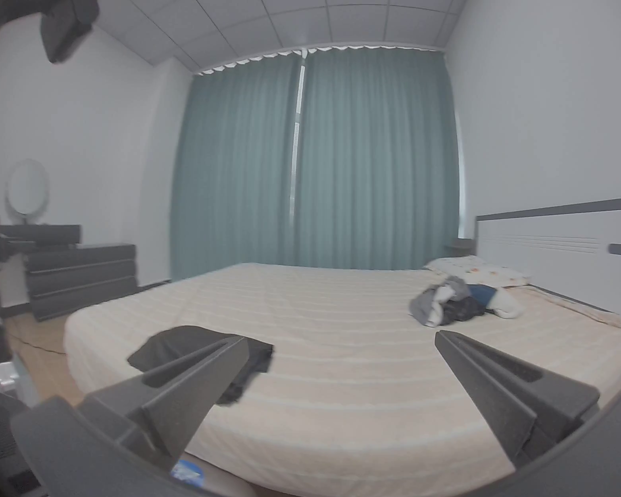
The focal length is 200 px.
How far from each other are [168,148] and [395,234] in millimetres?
2821

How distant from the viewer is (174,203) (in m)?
2.295

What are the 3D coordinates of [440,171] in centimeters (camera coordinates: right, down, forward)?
(126.4, -74.9, 168.6)

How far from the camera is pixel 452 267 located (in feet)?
3.734

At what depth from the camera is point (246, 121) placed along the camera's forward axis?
2.045 meters

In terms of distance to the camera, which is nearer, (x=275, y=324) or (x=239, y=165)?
(x=275, y=324)

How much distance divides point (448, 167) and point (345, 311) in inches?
72.41

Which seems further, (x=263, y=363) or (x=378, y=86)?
(x=378, y=86)

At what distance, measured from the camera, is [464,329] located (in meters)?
0.530

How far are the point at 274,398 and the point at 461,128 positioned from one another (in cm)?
245.9

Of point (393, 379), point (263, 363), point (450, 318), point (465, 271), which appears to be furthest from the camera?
point (465, 271)

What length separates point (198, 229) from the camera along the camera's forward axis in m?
2.254

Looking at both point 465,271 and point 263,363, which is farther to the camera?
point 465,271

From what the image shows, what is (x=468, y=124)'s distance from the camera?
137.3 cm

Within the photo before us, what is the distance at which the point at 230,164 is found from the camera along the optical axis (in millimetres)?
2117

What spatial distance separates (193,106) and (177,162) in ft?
2.614

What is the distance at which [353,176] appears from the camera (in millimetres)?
1869

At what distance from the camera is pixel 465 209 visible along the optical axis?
1.592 m

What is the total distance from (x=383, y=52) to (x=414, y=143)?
1226 mm

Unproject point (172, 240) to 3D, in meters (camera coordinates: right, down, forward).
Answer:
(-1.728, -0.080, 2.337)

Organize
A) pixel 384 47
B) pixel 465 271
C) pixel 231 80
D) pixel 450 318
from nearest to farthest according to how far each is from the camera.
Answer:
pixel 450 318 → pixel 465 271 → pixel 384 47 → pixel 231 80

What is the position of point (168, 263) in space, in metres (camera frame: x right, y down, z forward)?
(-1.785, 0.203, 2.336)

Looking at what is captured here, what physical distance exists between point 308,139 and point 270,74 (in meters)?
1.059
